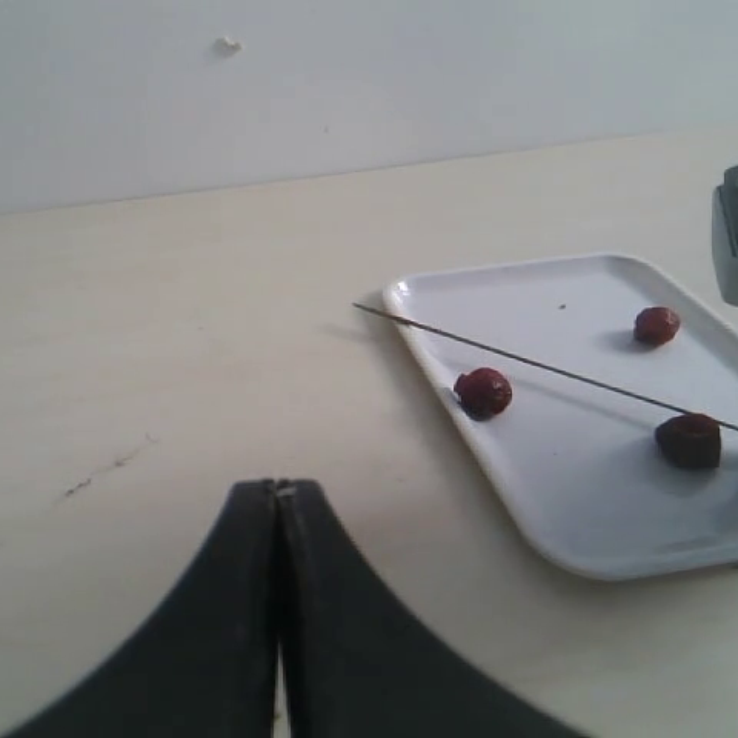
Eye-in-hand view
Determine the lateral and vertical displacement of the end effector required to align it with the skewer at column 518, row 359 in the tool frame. 5.9in right / 4.0in down
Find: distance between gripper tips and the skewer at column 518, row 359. around 14.5in
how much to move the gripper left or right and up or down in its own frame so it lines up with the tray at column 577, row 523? 5.5in right / 5.2in down
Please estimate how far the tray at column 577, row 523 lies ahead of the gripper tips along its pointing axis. around 7.7in
